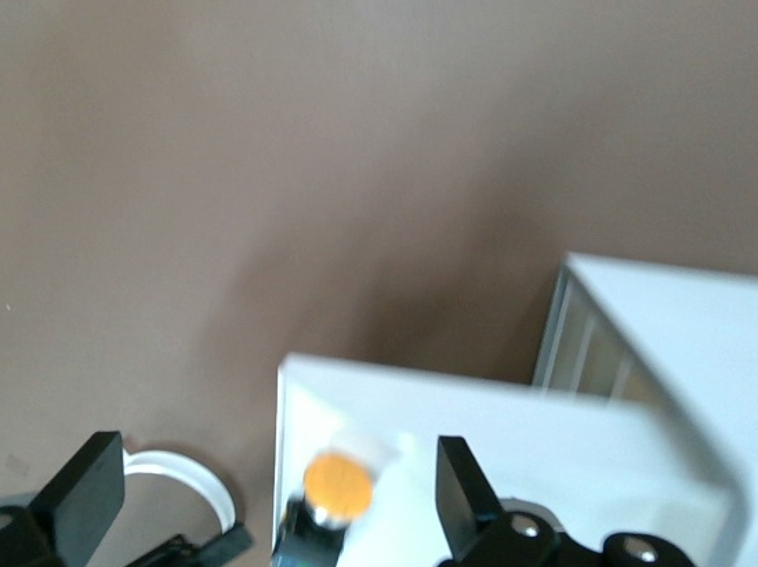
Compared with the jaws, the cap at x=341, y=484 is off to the right.
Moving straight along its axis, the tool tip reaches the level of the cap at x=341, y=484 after 11.7 centimetres.
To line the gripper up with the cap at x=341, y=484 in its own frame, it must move 8.0 centimetres down.
